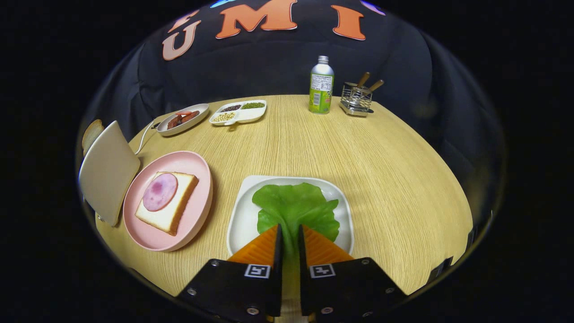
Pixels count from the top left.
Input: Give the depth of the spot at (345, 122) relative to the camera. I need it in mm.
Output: 356 millimeters.
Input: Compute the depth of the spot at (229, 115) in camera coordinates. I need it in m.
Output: 0.361 meters.
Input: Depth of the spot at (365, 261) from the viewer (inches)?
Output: 2.4 inches.
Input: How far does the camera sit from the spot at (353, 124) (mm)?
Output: 350 millimeters.
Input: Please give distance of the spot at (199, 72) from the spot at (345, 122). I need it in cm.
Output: 74.1 centimeters.
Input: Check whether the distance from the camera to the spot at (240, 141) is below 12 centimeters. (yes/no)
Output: No.
